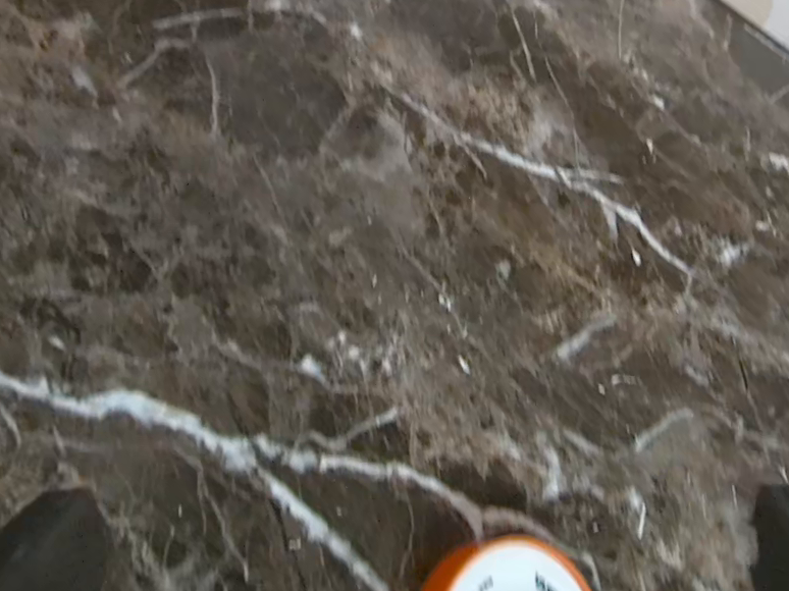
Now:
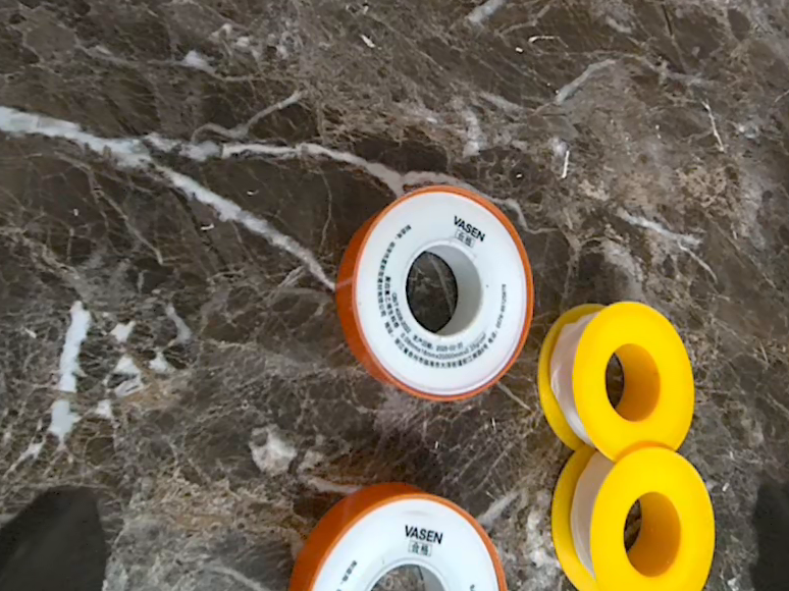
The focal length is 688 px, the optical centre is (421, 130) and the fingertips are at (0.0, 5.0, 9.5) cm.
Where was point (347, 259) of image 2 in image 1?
out of view
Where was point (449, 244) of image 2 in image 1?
out of view
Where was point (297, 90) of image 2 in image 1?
[395, 407]
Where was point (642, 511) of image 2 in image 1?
out of view
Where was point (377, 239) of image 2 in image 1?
out of view
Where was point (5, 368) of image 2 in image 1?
out of view
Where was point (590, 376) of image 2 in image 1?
out of view
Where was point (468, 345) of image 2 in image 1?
out of view
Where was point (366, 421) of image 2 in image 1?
out of view
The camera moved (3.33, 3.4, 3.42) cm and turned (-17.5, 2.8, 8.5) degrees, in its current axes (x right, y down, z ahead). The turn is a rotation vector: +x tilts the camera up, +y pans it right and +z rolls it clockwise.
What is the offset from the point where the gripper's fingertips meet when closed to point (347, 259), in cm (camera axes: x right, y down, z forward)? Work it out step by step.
In image 1: out of view, so can't triangulate
Estimated depth ≈ 25.5 cm
Right of the camera ≈ -2.7 cm
Down from the camera ≈ 4.5 cm
From the fingertips = (right, down, depth) − fingertips = (-2.7, 4.5, 25.5) − (0.0, 5.0, 9.5) = (-2.7, -0.5, 16.0) cm
Is that point where the fingertips would close? no
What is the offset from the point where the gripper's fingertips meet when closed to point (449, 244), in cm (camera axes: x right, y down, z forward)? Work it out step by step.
In image 1: out of view, so can't triangulate
Estimated depth ≈ 25.8 cm
Right of the camera ≈ 1.0 cm
Down from the camera ≈ 4.0 cm
From the fingertips = (right, down, depth) − fingertips = (1.0, 4.0, 25.8) − (0.0, 5.0, 9.5) = (1.0, -1.0, 16.3) cm
Is that point where the fingertips would close? no
